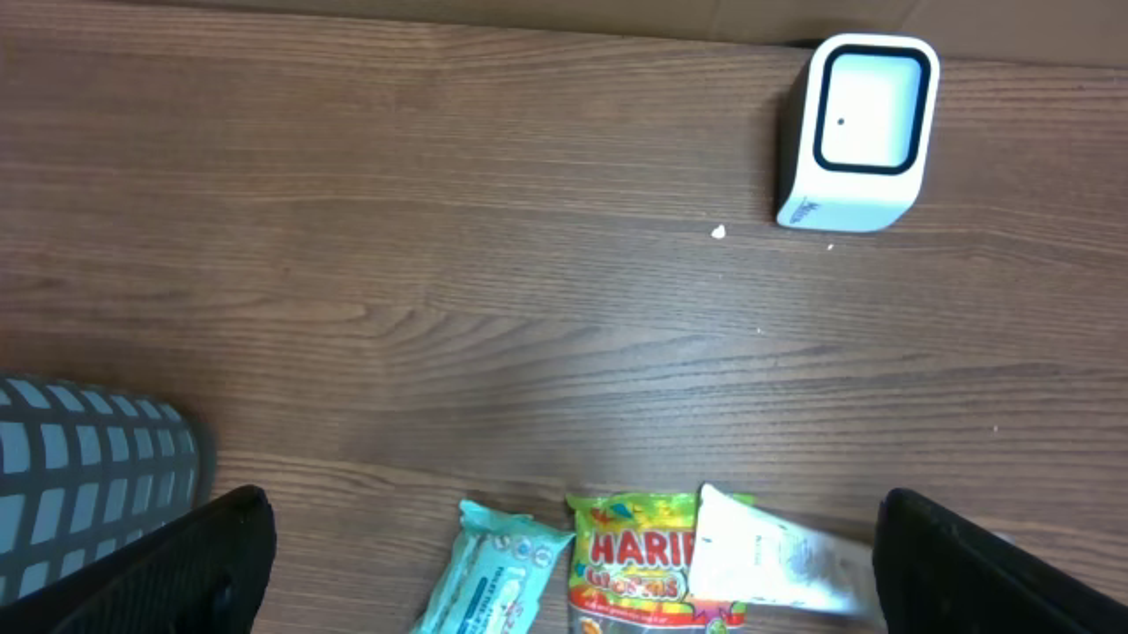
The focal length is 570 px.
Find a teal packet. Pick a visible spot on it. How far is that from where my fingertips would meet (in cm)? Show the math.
Where the fingertips would meet: at (560, 520), depth ≈ 9.5 cm
Teal packet: at (483, 601), depth ≈ 38.9 cm
Forward = object depth - fingertip depth = 38.9 - 9.5 = 29.4 cm
Right of the fingertips ≈ -5.5 cm
Down from the fingertips ≈ 16.0 cm
Straight-line distance = √(forward² + right² + down²) = √(29.4² + (-5.5)² + 16.0²) = 33.9 cm
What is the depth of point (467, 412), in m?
0.445
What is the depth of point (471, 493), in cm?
43.5
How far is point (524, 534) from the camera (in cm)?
39.9
